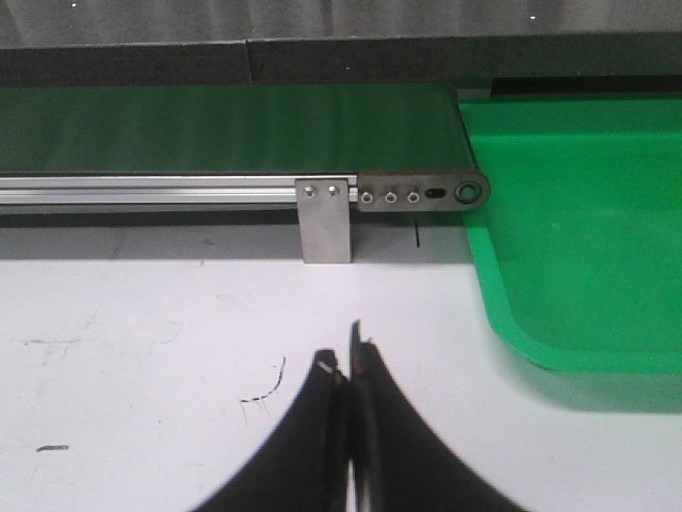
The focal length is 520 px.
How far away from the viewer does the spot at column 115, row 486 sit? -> Approximately 25 centimetres
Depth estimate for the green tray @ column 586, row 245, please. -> Approximately 37 centimetres
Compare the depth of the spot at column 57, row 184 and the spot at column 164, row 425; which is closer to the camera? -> The spot at column 164, row 425
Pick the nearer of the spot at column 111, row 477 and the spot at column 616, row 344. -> The spot at column 111, row 477
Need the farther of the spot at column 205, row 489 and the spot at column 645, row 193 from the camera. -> The spot at column 645, row 193
